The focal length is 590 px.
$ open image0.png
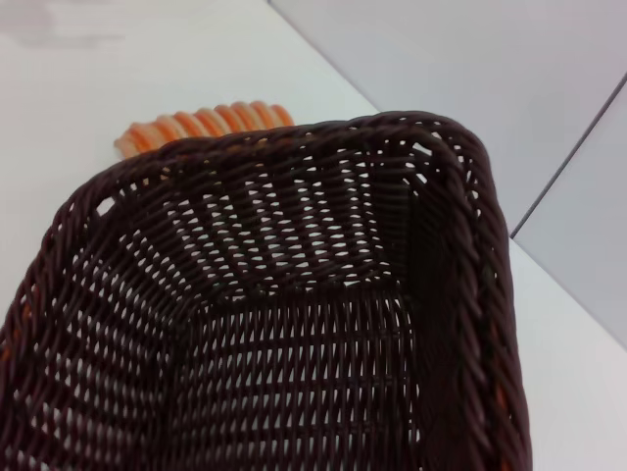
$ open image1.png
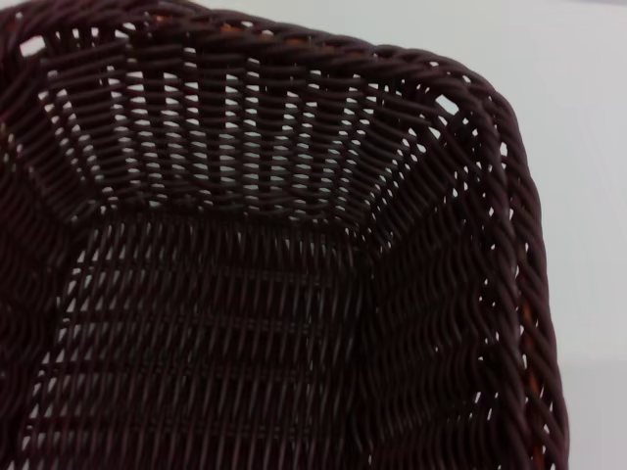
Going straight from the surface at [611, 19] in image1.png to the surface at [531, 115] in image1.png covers 4 inches.
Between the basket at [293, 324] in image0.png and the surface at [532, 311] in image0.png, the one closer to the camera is the basket at [293, 324] in image0.png.
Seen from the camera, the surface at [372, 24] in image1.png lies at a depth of 16 inches.
